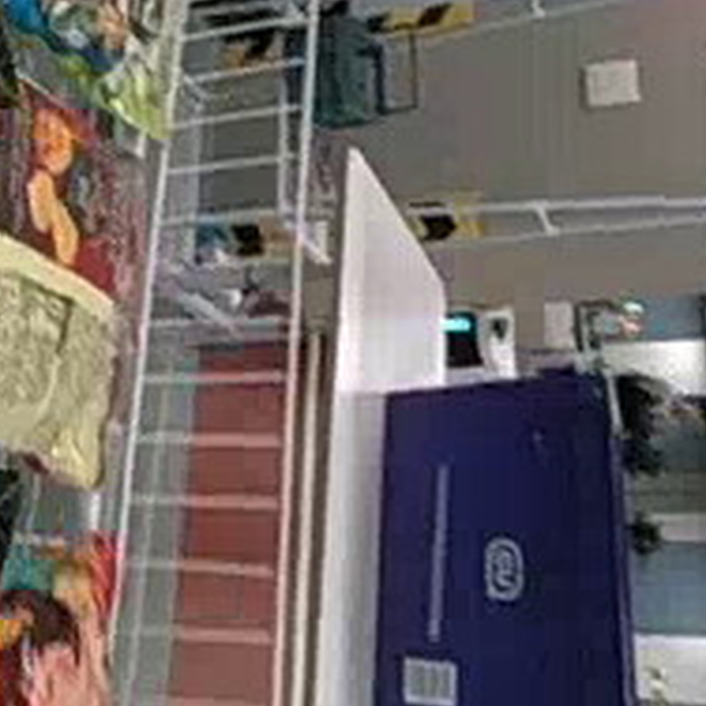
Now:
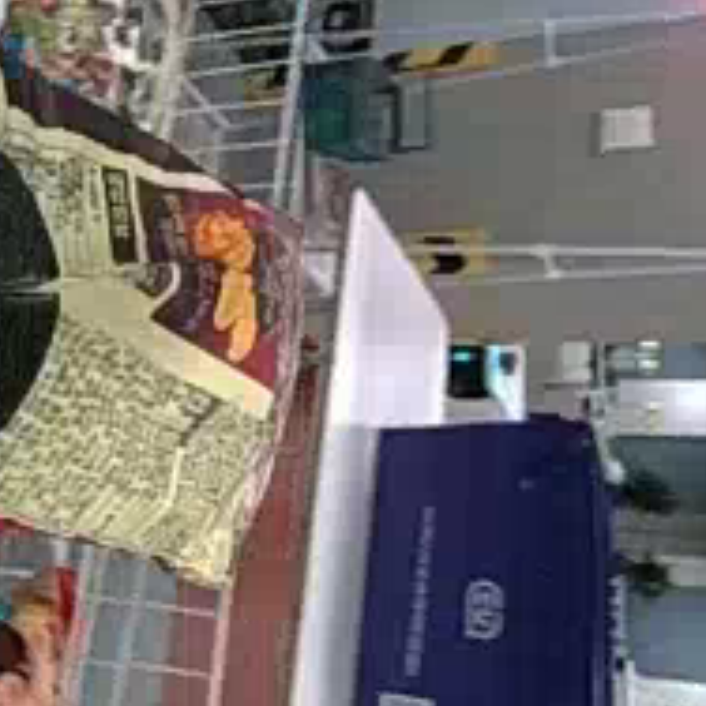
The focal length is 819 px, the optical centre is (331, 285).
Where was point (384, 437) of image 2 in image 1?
[391, 402]
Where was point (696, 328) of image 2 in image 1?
[690, 280]
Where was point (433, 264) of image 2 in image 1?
[424, 230]
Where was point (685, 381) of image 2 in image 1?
[667, 341]
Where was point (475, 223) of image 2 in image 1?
[468, 184]
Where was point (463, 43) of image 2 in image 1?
[442, 3]
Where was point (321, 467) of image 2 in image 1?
[330, 436]
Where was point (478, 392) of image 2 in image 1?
[474, 359]
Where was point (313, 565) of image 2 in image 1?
[329, 533]
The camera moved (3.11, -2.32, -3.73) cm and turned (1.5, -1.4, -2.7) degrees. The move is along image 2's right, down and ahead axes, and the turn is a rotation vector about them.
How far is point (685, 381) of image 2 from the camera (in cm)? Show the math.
In image 1: (667, 341)
Lens distortion: small
Corrected for the turn = (667, 341) rotated by (-1.5, 1.4, 2.7) degrees = (688, 380)
Disparity in x = 688 - 685 = 3 px, too small to triangulate
Estimated depth ≈ 880.7 cm
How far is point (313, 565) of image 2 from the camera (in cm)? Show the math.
In image 1: (329, 533)
Lens distortion: small
Corrected for the turn = (329, 533) rotated by (-1.5, 1.4, 2.7) degrees = (337, 557)
Disparity in x = 337 - 313 = 24 px
Pixels from centre = 337 - 331 = 6 px
Depth = (focal length × move right - pixels from centre × move ahead) / disparity = (819 × 3.11 - 6 × (-3.73)) / 24 = (2547.09 - (-22.38)) / 24 = 2569.47 / 24 = 107.1 cm
